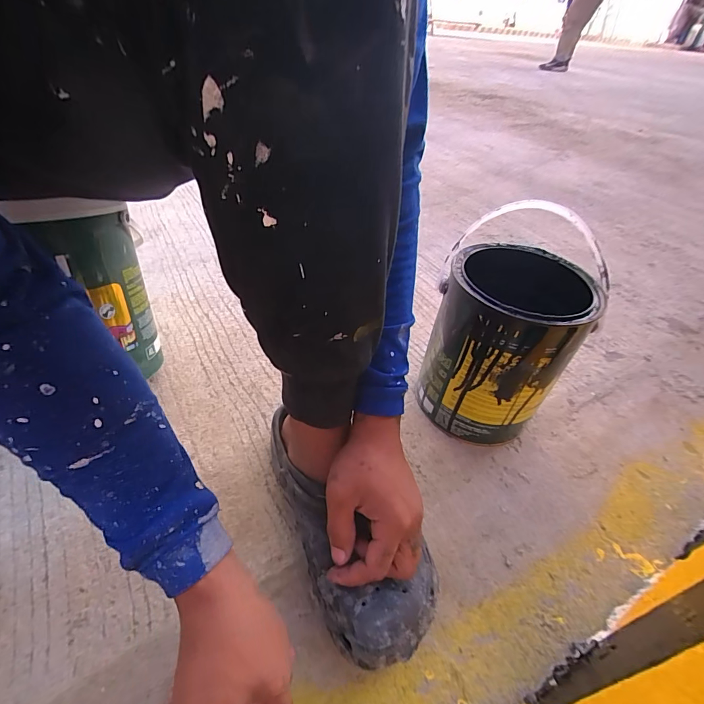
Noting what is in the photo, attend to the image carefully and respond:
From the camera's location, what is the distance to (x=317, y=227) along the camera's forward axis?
0.200 meters

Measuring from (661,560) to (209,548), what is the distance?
19.09 inches

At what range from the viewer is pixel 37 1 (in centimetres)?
18.9

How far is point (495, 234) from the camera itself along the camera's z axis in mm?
1021

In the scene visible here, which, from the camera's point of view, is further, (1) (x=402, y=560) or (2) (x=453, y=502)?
(2) (x=453, y=502)

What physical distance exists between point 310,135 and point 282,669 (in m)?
0.304

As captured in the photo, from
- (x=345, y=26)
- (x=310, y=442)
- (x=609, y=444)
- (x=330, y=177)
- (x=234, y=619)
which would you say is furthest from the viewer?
(x=609, y=444)

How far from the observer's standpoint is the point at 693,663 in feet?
0.736

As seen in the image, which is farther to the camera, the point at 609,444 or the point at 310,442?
the point at 609,444

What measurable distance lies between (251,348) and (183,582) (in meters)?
0.400

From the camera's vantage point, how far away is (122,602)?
0.334m

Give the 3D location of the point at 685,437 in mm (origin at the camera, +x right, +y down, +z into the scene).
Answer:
(482, 124, 548)

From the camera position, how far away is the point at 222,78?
0.152m

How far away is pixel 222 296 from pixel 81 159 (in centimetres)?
41.5

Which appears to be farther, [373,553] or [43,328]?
[373,553]

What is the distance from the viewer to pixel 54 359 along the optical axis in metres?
0.248

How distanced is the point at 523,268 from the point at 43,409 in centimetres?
58.2

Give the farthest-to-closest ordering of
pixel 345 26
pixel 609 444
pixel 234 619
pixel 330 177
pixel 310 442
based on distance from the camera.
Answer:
1. pixel 609 444
2. pixel 310 442
3. pixel 234 619
4. pixel 330 177
5. pixel 345 26

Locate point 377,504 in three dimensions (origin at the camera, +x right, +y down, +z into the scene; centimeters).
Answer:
(2.0, 12.3, 30.1)

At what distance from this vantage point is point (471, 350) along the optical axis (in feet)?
1.362

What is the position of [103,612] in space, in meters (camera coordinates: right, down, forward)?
(-0.222, 0.232, 0.326)

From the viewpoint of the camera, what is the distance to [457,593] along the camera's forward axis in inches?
14.74

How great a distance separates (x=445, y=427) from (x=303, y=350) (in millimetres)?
306
